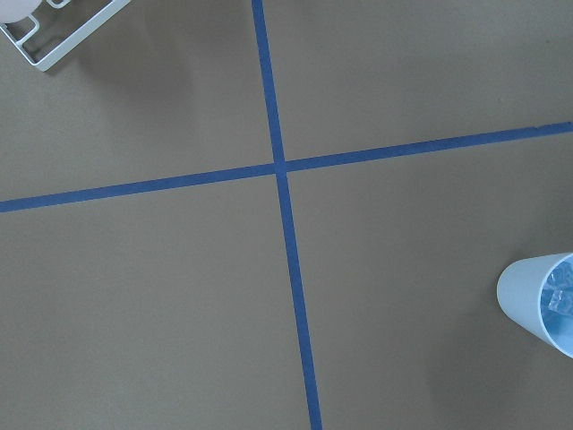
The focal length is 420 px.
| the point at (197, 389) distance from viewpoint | 370 millimetres |
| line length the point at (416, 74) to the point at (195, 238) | 249 millimetres |
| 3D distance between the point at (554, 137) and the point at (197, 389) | 391 millimetres |
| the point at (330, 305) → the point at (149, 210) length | 184 millimetres |
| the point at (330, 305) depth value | 371 millimetres |
